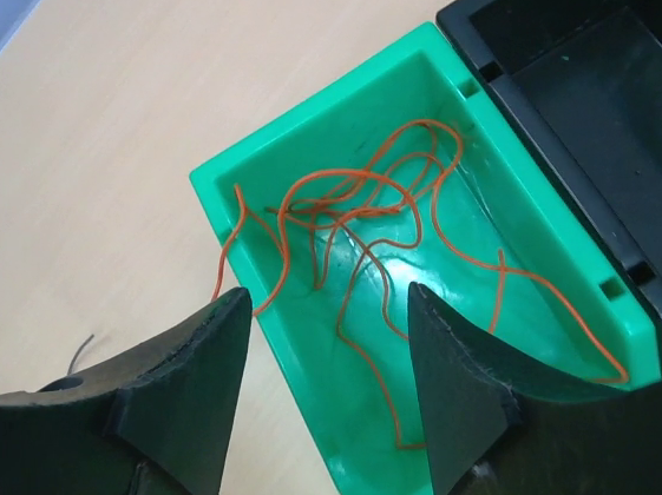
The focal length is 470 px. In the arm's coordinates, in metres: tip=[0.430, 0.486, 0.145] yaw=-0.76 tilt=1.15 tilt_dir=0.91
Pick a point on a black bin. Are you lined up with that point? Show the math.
Black bin: pixel (592, 44)
Spot straight below the gripper: (374, 320)
Offset right in the image ~ 0.120 m
Offset up in the image ~ 0.138 m
Image right, in the arm's axes = (cos(yaw), sin(yaw)) = (cos(-0.76), sin(-0.76)) = (0.725, -0.689)
Image up, in the arm's axes = (-sin(yaw), cos(yaw)) = (0.689, 0.725)
Move = offset right * image right + offset up * image up = 0.120 * (0.725, -0.689) + 0.138 * (0.689, 0.725) = (0.182, 0.017) m
Goal = tip + move = (0.430, 0.486) + (0.182, 0.017) = (0.612, 0.503) m
Length of the move = sqrt(0.182**2 + 0.017**2) = 0.183 m
Lined up (within 0.02 m)? 0.183 >= 0.02, so no
